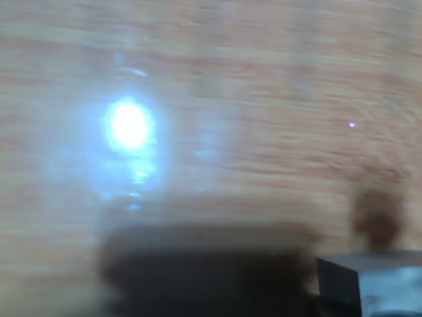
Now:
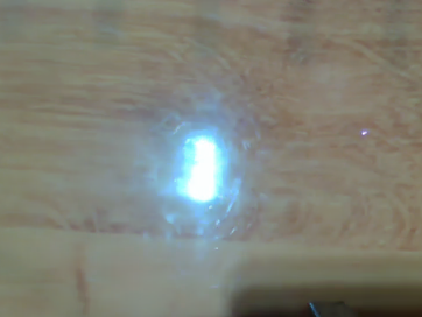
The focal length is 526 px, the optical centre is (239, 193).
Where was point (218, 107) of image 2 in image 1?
[404, 165]
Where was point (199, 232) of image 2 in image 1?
hidden
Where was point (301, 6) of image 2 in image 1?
out of view
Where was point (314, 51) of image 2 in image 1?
out of view
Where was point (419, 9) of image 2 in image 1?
out of view
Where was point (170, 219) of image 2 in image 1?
hidden
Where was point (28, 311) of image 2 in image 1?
out of view
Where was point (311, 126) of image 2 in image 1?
out of view
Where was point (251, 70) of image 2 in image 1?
out of view
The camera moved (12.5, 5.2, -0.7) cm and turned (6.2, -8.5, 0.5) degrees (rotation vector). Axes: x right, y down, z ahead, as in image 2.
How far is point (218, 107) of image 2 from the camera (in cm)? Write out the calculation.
Same point in image 1: (404, 165)
Lens distortion: small
With the camera's turn undone = (404, 165) rotated by (-6.2, 8.5, -0.5) degrees = (495, 220)
Parallax in x = 495 - 218 = 277 px
Pixels from centre = 495 - 239 = 256 px
Depth = (focal length * move right - pixels from centre * move ahead) / parallax = (526 * 12.5 - 256 * (-0.7)) / 277 = (6575 - (-179.2)) / 277 = 6754.2 / 277 = 24.4 cm
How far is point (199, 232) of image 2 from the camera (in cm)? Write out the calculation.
Same point in image 1: hidden, so can't triangulate
Estimated depth ~ 24.1 cm
